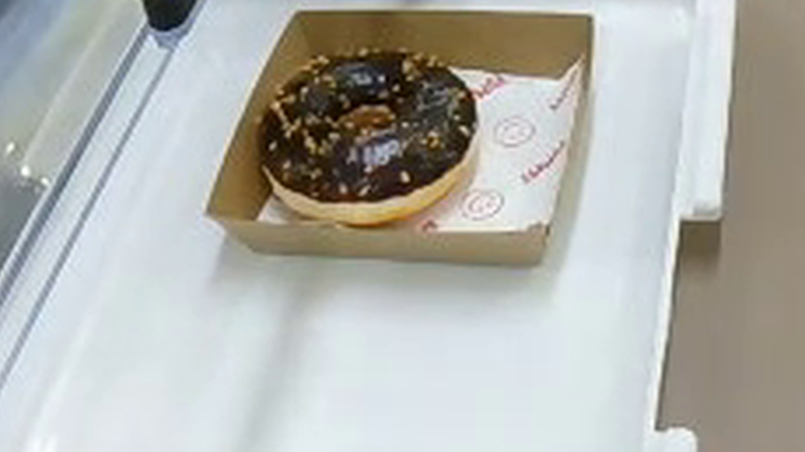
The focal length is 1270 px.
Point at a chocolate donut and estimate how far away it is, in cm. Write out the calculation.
Pixel: (372, 131)
Opposite edges: (260, 138), (474, 138)
Size in the image = 474 − 260 = 214 px
Physical size ≈ 9.0 cm
Distance from the camera = focal length × physical size ÷ size in the image = 1270 × 9.0 ÷ 214 = 53.4 cm
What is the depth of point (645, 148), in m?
0.527
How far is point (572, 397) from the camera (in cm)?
45.4
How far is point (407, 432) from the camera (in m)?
0.456
